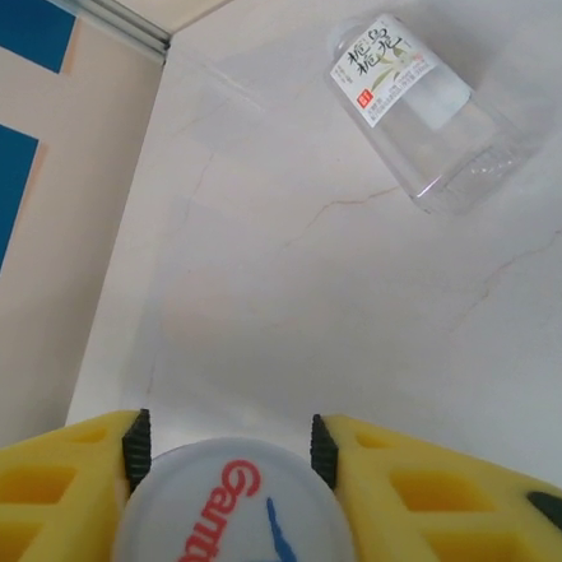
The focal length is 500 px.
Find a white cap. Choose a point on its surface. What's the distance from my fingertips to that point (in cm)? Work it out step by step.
Where the fingertips would meet: at (231, 435), depth ≈ 9.4 cm
White cap: at (219, 498), depth ≈ 7.4 cm
Ahead = object depth - fingertip depth = 7.4 - 9.4 = -2.0 cm
Right of the fingertips ≈ -0.2 cm
Down from the fingertips ≈ 0.2 cm
Distance = √(ahead² + right² + down²) = √((-2.0)² + (-0.2)² + 0.2²) = 2.0 cm
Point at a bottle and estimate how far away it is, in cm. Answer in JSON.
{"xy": [449, 147], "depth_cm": 31.7}
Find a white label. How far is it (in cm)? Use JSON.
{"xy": [386, 59], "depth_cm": 34.9}
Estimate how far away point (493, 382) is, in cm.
28.6
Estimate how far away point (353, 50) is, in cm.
37.8
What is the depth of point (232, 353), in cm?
47.1
